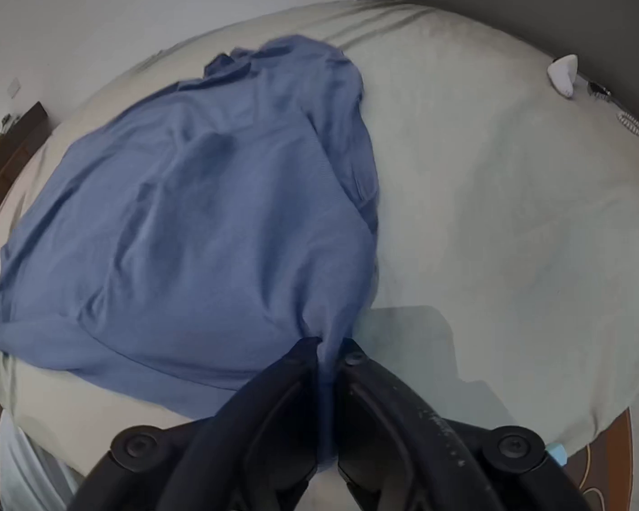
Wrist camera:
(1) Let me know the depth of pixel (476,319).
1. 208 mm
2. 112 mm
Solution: 2
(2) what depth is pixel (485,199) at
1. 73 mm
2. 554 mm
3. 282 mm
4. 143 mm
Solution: 4
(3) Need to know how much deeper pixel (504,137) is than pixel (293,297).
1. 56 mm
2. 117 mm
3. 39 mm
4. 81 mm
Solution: 3
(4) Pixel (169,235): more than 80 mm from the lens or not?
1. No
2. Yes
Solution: 2
